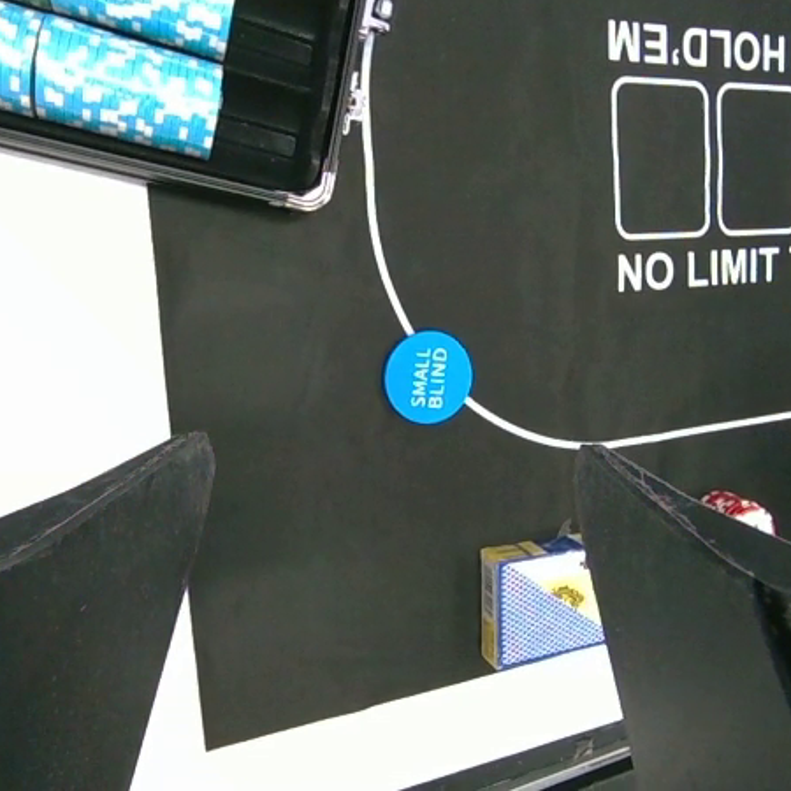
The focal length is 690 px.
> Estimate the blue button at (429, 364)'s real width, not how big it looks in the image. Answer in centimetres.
4.9 centimetres.
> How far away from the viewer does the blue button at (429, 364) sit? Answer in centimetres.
37.3 centimetres.
